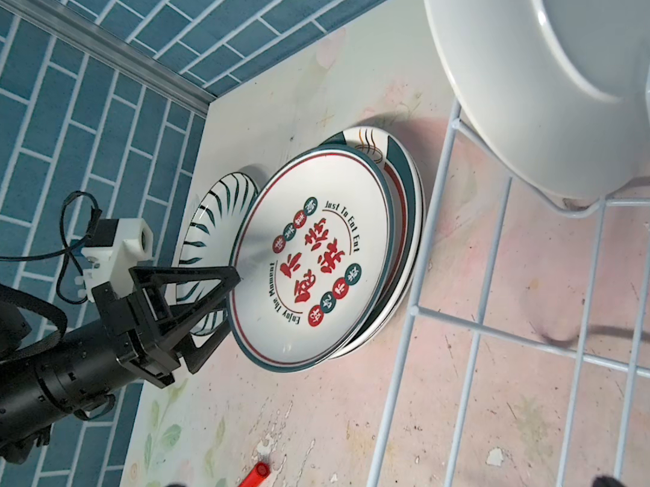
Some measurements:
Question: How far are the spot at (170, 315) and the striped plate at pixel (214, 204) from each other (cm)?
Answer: The distance of the spot at (170, 315) from the striped plate at pixel (214, 204) is about 30.2 cm.

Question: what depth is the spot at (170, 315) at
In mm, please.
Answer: The z-distance from the camera to the spot at (170, 315) is 335 mm.

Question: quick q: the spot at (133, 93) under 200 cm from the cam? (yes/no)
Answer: yes

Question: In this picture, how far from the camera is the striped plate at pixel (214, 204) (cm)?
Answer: The range from the camera to the striped plate at pixel (214, 204) is 61.6 cm.

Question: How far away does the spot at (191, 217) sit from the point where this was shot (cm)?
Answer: The spot at (191, 217) is at a depth of 70.9 cm.

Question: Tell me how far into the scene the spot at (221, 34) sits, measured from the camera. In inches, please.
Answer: The spot at (221, 34) sits 25.0 in from the camera.

